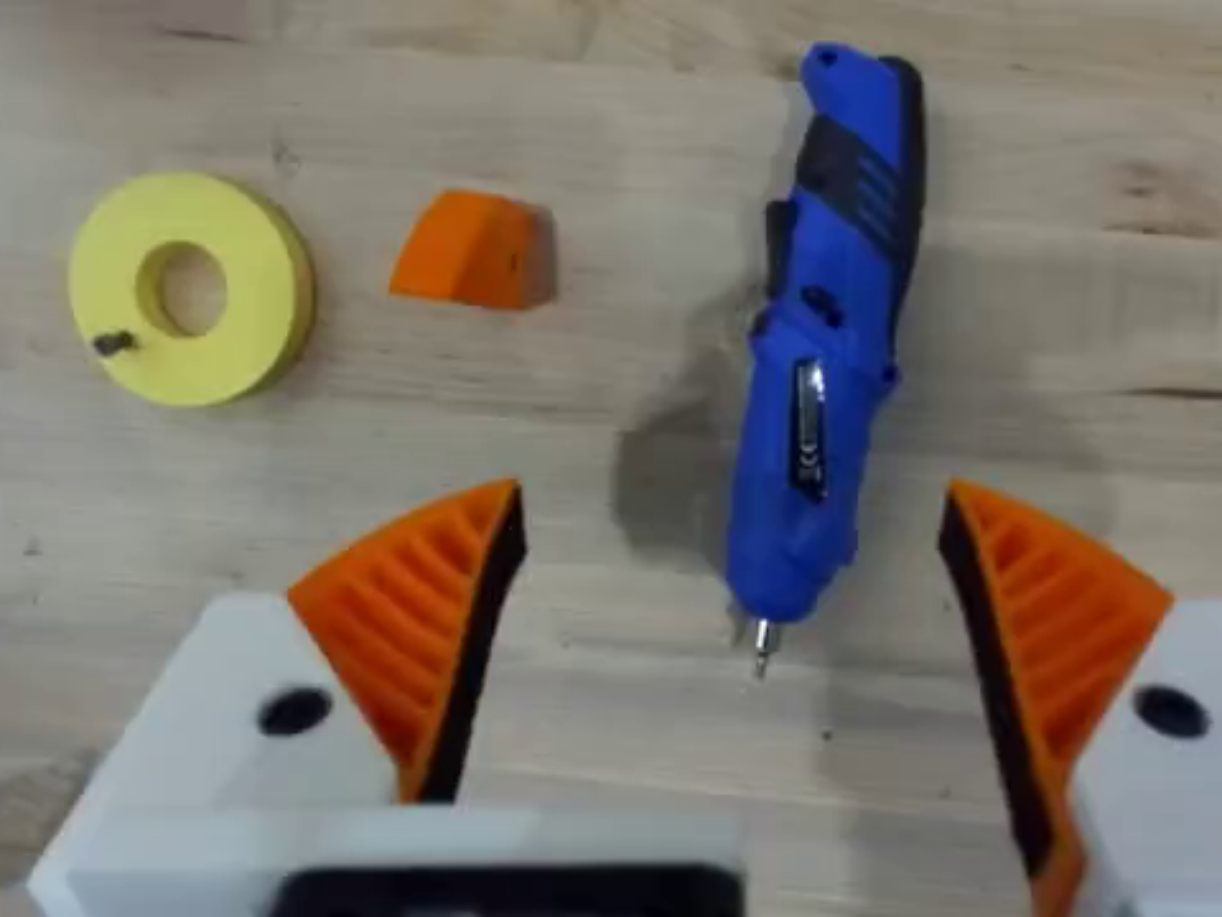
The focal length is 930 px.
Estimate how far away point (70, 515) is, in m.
0.39
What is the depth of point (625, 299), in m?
0.37
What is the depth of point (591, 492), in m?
0.38
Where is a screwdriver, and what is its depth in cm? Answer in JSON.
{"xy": [828, 357], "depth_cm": 32.5}
